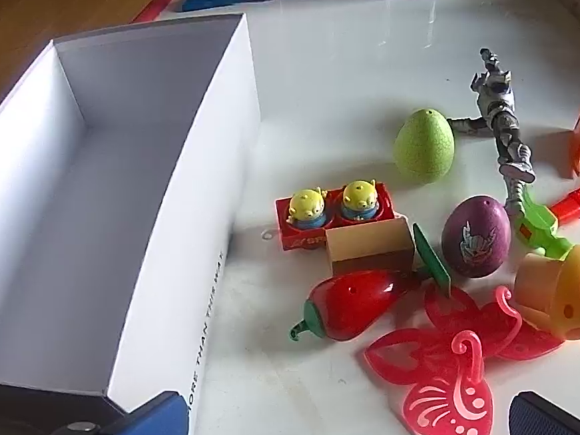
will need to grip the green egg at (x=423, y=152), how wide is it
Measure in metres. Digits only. 0.047
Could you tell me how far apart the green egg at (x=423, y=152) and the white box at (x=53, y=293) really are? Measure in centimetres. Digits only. 31.0
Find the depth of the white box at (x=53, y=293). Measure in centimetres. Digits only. 34.4
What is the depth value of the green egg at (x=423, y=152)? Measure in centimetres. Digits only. 36.1
